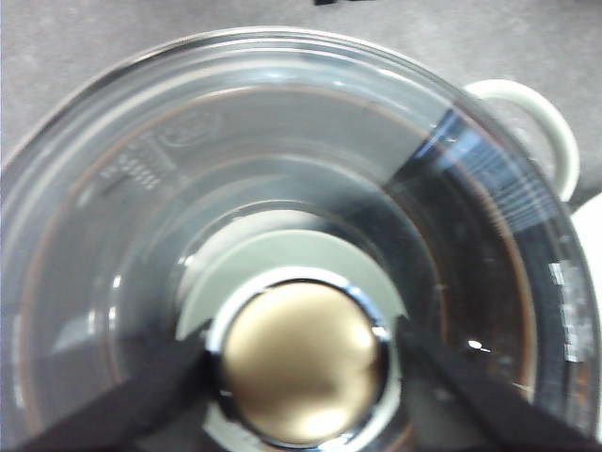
nearer of point (63, 90) and point (537, 107) - Point (537, 107)
point (546, 132)-to-point (587, 168) depth gap - 13.1 cm
point-to-point distance point (550, 324)–point (587, 168) - 20.9 cm
measured depth of point (550, 324) - 17.8 cm
depth to point (316, 150) - 23.6 cm
distance point (537, 107) to point (20, 229) - 22.4 cm
